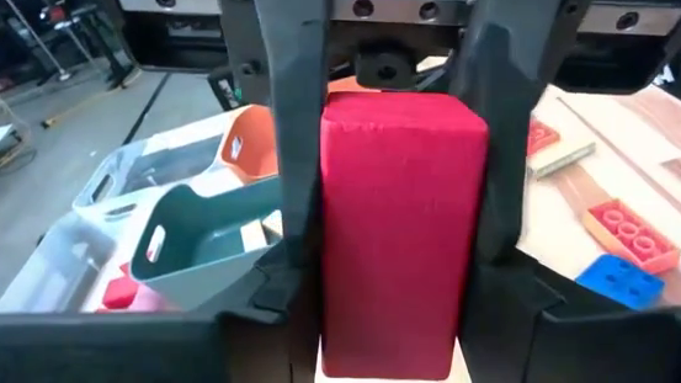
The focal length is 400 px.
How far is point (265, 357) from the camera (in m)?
0.05
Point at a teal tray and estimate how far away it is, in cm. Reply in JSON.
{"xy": [198, 246], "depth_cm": 47.4}
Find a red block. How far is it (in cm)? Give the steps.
Pixel: (402, 229)
Edges: (324, 232), (469, 238)
Size in the image = √((469 - 324)² + (238 - 232)²) = 145 px
Real size ≈ 2.8 cm
Depth = focal length · real size / size in the image = 400 · 2.8 / 145 = 7.7 cm
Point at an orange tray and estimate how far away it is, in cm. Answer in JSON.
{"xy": [248, 142], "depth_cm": 56.3}
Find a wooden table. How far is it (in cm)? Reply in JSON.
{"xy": [672, 161], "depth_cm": 38.4}
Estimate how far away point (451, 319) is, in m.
0.09
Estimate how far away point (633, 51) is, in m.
0.13
